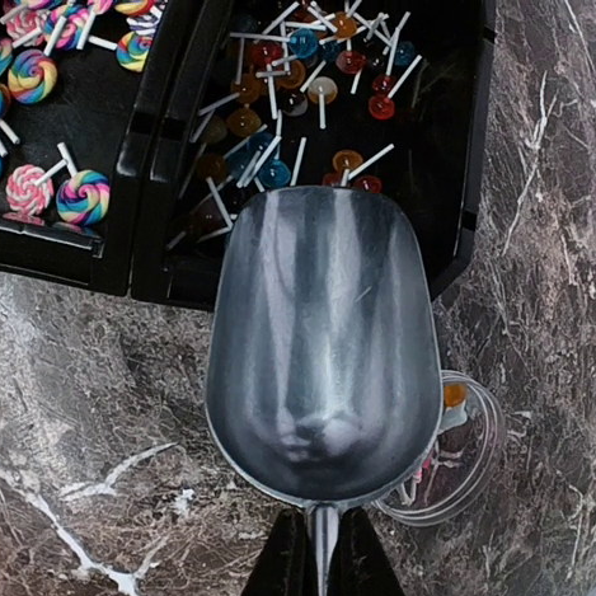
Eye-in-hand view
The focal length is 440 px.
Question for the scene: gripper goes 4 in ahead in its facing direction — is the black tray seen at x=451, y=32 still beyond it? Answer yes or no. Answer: Yes
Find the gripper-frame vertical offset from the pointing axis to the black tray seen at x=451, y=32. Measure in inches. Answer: 5.1 up
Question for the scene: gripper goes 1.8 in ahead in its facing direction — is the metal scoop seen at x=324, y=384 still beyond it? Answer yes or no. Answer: No
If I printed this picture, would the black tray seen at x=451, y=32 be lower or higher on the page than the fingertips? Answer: Higher
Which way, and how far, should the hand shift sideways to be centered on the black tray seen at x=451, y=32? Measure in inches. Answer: 2.4 to the right
